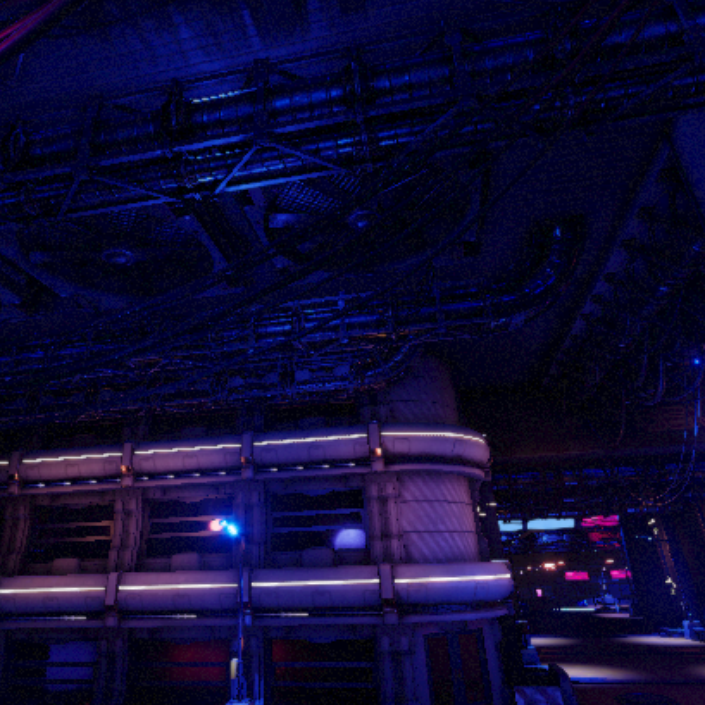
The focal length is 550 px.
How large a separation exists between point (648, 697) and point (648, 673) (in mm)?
6282

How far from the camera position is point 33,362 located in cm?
1572

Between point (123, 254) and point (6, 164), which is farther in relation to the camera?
point (123, 254)

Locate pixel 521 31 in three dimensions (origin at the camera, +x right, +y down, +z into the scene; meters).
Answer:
(2.86, -5.50, 9.13)

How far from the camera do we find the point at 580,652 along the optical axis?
34.5 metres

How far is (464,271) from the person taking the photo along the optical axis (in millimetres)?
17232

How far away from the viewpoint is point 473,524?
22.4 m

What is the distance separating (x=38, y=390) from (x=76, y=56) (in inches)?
613

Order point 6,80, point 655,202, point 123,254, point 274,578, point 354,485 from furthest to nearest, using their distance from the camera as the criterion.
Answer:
point 354,485
point 274,578
point 655,202
point 123,254
point 6,80

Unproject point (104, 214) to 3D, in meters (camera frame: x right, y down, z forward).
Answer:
(-5.47, -3.05, 11.38)

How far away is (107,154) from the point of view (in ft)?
22.3

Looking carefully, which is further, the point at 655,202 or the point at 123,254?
the point at 655,202

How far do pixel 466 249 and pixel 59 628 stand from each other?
2021cm

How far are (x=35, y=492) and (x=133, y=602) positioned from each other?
251 inches

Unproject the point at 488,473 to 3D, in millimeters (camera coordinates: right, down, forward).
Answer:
(5348, 4683, 23640)

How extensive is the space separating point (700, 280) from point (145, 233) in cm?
1466

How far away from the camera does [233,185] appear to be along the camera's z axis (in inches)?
296

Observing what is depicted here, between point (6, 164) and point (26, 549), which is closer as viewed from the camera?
point (6, 164)

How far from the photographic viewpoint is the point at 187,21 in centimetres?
825

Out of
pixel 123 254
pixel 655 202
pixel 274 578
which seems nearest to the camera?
pixel 123 254

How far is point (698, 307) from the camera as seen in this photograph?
15569 mm

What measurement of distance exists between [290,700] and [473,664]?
6302 millimetres

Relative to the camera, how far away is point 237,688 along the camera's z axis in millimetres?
18483
